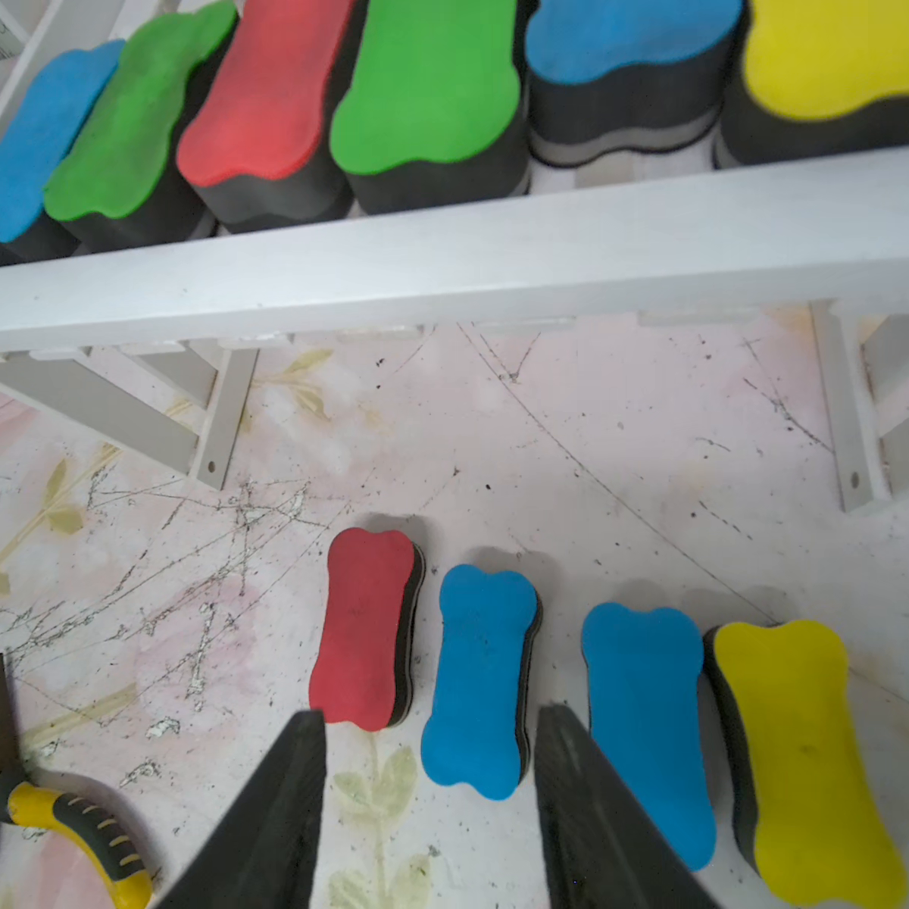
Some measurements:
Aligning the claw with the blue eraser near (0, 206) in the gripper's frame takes 5 inches left and 3 inches up.
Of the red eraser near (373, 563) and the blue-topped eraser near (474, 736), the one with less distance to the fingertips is the blue-topped eraser.
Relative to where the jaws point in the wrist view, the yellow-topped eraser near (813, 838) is 3 inches down.
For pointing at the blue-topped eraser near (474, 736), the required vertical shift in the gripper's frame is down.
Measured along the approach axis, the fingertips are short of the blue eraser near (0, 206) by 3 inches.
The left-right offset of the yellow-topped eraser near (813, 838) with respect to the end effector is 4 inches right.
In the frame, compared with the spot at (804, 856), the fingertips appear higher.
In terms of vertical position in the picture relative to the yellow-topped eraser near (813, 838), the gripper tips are further up.
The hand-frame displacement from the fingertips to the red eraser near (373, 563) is 1 inch left, 2 inches down and 4 inches forward.
